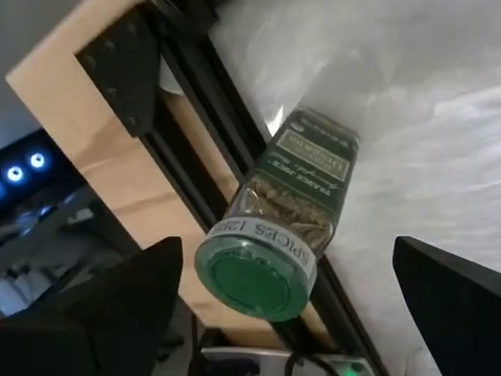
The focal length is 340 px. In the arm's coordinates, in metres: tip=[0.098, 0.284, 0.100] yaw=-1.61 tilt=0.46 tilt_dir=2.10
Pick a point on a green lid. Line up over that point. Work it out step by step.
Green lid: pixel (254, 285)
Going straight down, the gripper lands at: (297, 235)
Gap right in the image ≈ -0.010 m
Gap up in the image ≈ -0.015 m
Image right, in the arm's axes = (cos(yaw), sin(yaw)) = (cos(-1.61), sin(-1.61)) = (-0.039, -0.999)
Image up, in the arm's axes = (-sin(yaw), cos(yaw)) = (0.999, -0.039)
Move = gap right × image right + gap up × image up = -0.010 × (-0.039, -0.999) + (-0.015) × (0.999, -0.039) = (-0.015, 0.011) m
New position = tip + move = (0.098, 0.284) + (-0.015, 0.011) = (0.083, 0.295) m
Distance to move = √((-0.015)² + 0.011²) = 0.019 m
Already lined up (within 0.02 m)? 0.019 < 0.02, so yes
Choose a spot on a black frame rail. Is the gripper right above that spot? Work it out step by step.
Black frame rail: pixel (218, 114)
Going straight down, the gripper lands at: (297, 235)
Gap right in the image ≈ -0.068 m
Gap up in the image ≈ 0.008 m
Image right, in the arm's axes = (cos(yaw), sin(yaw)) = (cos(-1.61), sin(-1.61)) = (-0.039, -0.999)
Image up, in the arm's axes = (-sin(yaw), cos(yaw)) = (0.999, -0.039)
Move = gap right × image right + gap up × image up = -0.068 × (-0.039, -0.999) + 0.008 × (0.999, -0.039) = (0.011, 0.068) m
New position = tip + move = (0.098, 0.284) + (0.011, 0.068) = (0.109, 0.352) m
Distance to move = √(0.011² + 0.068²) = 0.069 m
Lined up (within 0.02 m)? 0.069 ≥ 0.02, so no
